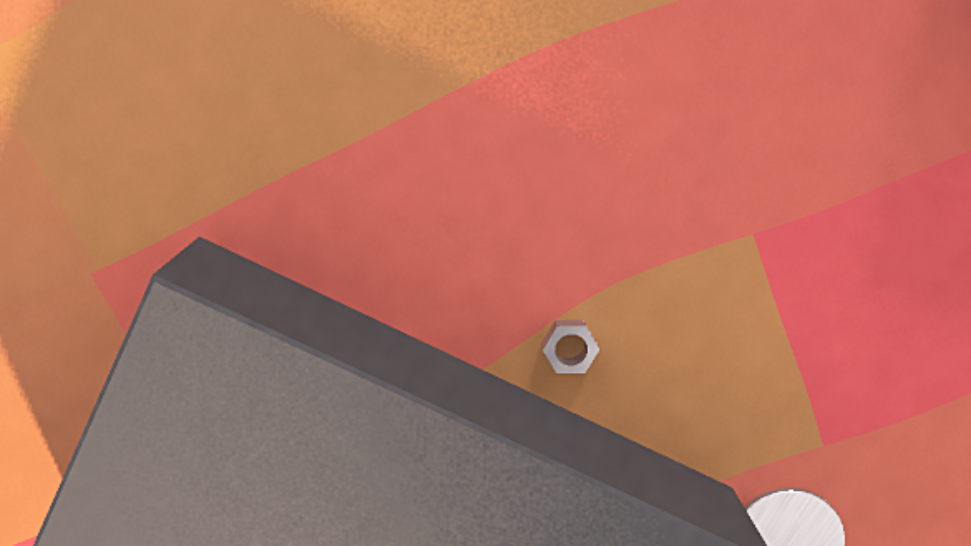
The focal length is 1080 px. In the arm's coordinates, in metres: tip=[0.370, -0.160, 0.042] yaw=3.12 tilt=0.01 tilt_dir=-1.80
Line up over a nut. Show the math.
Nut: at (578, 360)
Spot straight below the gripper: (516, 521)
Offset right in the image ≈ 0.014 m
Offset up in the image ≈ 0.019 m
Image right, in the arm's axes = (cos(yaw), sin(yaw)) = (cos(3.12), sin(3.12)) = (-1.000, 0.022)
Image up, in the arm's axes = (-sin(yaw), cos(yaw)) = (-0.022, -1.000)
Move = offset right * image right + offset up * image up = 0.014 * (-1.000, 0.022) + 0.019 * (-0.022, -1.000) = (-0.014, -0.019) m
New position = tip + move = (0.370, -0.160) + (-0.014, -0.019) = (0.356, -0.179) m
Length of the move = sqrt((-0.014)^2 + (-0.019)^2) = 0.024 m
Already lined up (within 0.02 m)? 0.024 >= 0.02, so no
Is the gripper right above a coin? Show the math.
Coin: at (797, 538)
Spot straight below the gripper: (516, 521)
Offset right in the image ≈ 0.060 m
Offset up in the image ≈ -0.020 m
Image right, in the arm's axes = (cos(yaw), sin(yaw)) = (cos(3.12), sin(3.12)) = (-1.000, 0.022)
Image up, in the arm's axes = (-sin(yaw), cos(yaw)) = (-0.022, -1.000)
Move = offset right * image right + offset up * image up = 0.060 * (-1.000, 0.022) + (-0.020) * (-0.022, -1.000) = (-0.060, 0.021) m
New position = tip + move = (0.370, -0.160) + (-0.060, 0.021) = (0.310, -0.139) m
Length of the move = sqrt((-0.060)^2 + 0.021^2) = 0.064 m
Lined up (within 0.02 m)? 0.064 >= 0.02, so no
